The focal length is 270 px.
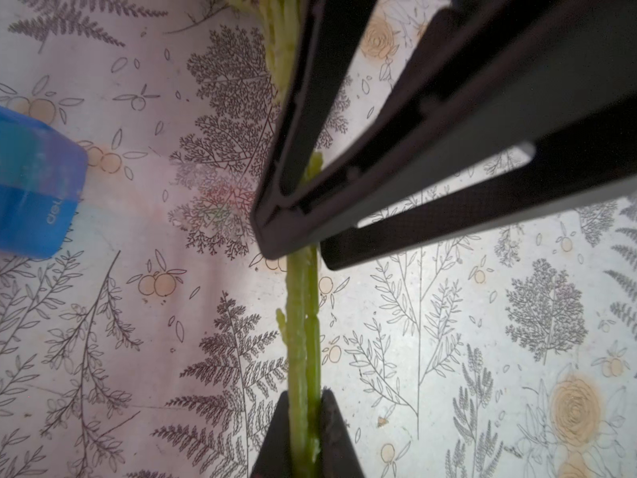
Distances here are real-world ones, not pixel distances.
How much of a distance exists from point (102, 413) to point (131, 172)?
0.329ft

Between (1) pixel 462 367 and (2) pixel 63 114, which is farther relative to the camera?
(1) pixel 462 367

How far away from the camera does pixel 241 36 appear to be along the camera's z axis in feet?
0.478

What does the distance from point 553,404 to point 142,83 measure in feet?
0.925

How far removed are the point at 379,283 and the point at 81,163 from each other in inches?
5.96

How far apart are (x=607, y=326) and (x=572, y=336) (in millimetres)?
30

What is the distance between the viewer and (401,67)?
16.6 cm

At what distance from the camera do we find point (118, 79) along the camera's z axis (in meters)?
0.128

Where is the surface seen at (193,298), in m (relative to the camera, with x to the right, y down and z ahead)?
(-0.059, 0.027, 0.123)

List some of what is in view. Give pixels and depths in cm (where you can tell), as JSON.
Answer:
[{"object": "stems", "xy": [301, 332]}, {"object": "blue dispenser", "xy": [7, 181], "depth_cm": 9.0}]

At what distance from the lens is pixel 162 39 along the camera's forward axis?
13.6 centimetres

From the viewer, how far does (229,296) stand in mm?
127

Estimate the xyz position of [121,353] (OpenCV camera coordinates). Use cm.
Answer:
(-8.7, 4.7, 11.3)

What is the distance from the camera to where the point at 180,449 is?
113 millimetres

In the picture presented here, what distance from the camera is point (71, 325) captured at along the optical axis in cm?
11.1

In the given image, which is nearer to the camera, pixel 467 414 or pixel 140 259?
pixel 140 259

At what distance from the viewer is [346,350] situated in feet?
0.446

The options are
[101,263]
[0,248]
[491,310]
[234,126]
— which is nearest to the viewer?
[0,248]
